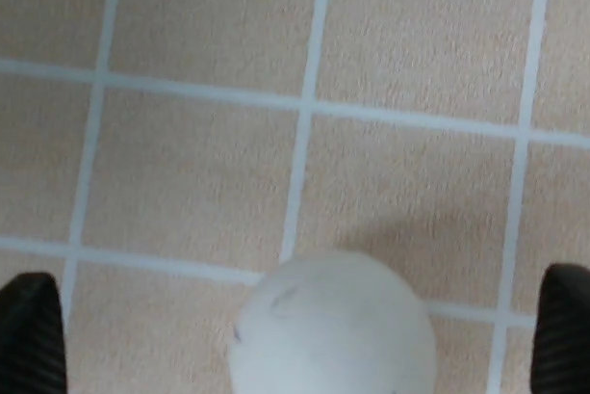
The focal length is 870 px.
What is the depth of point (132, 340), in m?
0.193
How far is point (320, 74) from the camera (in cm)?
19.4
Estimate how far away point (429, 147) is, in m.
0.191
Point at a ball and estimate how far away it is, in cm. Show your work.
Location: (331, 353)
Edge pixels: (231, 343), (434, 343)
Apparent span = 434 − 231 = 203 px
True span ≈ 3.7 cm
Distance from the camera = focal length × true span ÷ apparent span = 870 × 3.7 ÷ 203 = 15.9 cm
